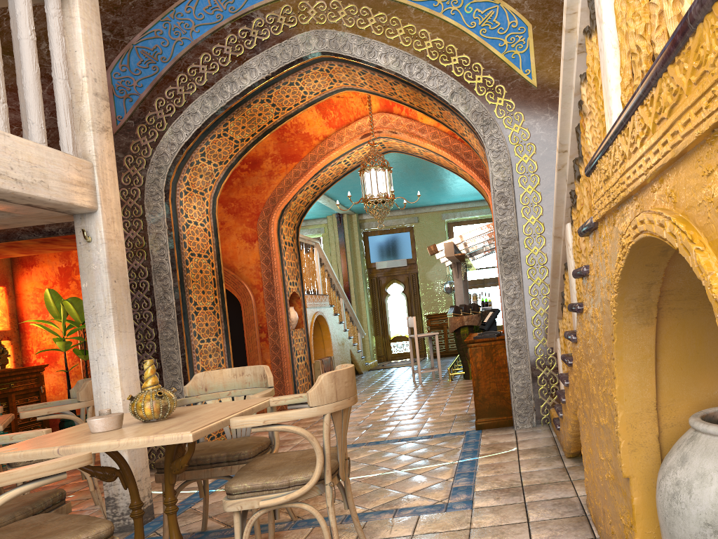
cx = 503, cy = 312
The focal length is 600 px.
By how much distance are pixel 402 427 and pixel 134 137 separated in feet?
14.9

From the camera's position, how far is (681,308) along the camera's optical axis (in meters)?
2.28

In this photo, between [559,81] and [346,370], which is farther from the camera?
[559,81]

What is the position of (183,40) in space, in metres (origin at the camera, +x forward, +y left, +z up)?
(6.62, 3.60, 3.01)

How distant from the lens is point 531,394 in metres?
6.64

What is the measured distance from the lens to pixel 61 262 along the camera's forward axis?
387 inches

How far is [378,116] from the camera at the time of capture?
962 cm

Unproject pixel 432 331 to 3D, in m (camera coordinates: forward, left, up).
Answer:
(17.12, 2.02, -0.55)

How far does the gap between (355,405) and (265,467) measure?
6598 mm

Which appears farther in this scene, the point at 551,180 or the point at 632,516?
the point at 551,180

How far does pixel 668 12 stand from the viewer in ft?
5.20

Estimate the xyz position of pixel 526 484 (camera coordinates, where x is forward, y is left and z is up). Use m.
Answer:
(4.64, -0.20, -1.34)

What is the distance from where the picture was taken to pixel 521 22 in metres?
6.65

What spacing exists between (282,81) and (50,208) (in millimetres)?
3257

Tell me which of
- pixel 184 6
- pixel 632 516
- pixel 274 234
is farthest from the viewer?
pixel 274 234

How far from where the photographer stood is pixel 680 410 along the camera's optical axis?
242cm

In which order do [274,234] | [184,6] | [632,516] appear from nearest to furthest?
1. [632,516]
2. [184,6]
3. [274,234]

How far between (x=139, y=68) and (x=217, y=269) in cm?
242

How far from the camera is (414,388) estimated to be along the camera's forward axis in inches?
437

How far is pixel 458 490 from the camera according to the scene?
4.69 m

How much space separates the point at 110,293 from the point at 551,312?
351 centimetres

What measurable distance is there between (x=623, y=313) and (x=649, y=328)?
0.44ft

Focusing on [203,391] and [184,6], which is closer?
[203,391]
